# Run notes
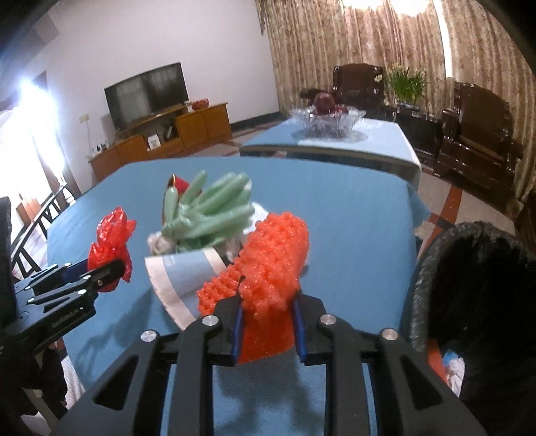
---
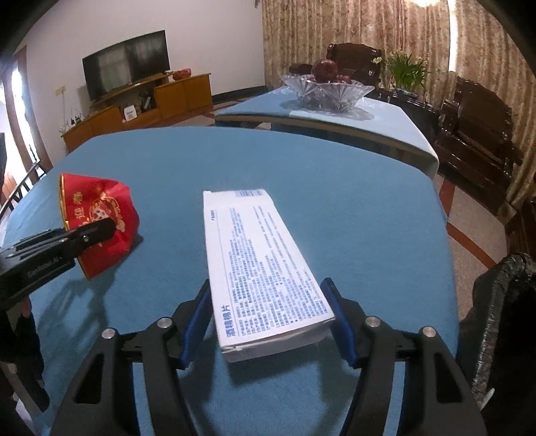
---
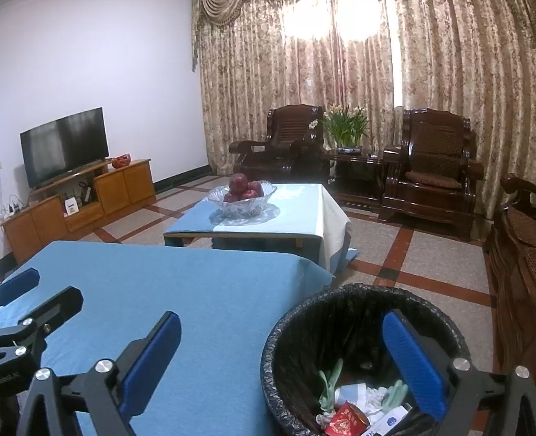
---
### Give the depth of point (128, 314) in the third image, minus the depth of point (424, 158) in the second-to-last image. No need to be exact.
15 cm

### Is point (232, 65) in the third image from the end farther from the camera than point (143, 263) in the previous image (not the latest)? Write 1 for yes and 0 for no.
1

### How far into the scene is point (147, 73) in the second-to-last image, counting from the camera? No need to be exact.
around 171 cm

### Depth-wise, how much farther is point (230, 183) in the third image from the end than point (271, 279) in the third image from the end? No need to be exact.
around 13 cm

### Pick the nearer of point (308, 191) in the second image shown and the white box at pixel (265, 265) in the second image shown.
the white box at pixel (265, 265) in the second image shown

